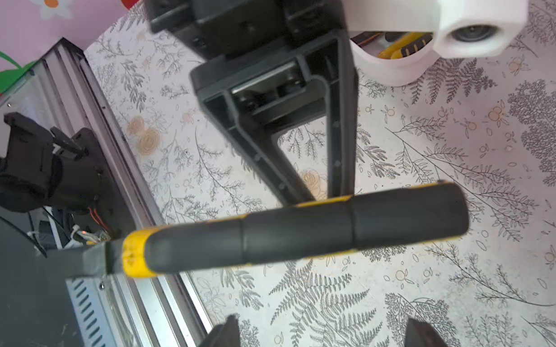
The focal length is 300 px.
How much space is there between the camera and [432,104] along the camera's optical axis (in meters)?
0.330

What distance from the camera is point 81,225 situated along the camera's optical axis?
46.1 centimetres

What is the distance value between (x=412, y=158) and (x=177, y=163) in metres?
0.316

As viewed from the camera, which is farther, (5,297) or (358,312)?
(5,297)

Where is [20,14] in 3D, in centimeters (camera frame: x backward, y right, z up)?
(-57.9, -43.3, 25.3)

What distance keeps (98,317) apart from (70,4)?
512 mm

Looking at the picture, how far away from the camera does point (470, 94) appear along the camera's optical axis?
31.6 cm

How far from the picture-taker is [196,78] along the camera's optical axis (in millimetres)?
137

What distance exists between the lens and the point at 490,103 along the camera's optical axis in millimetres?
305

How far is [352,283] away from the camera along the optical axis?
314mm

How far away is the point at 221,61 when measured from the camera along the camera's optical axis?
0.135 m

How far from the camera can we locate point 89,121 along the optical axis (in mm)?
543

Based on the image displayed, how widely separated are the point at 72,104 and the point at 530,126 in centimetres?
67.6

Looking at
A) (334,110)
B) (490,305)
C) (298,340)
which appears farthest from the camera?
(298,340)

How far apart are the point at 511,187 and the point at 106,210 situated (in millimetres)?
505

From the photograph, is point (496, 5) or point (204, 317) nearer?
point (496, 5)

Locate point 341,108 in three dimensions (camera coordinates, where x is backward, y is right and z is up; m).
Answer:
(-0.136, 0.030, 0.028)
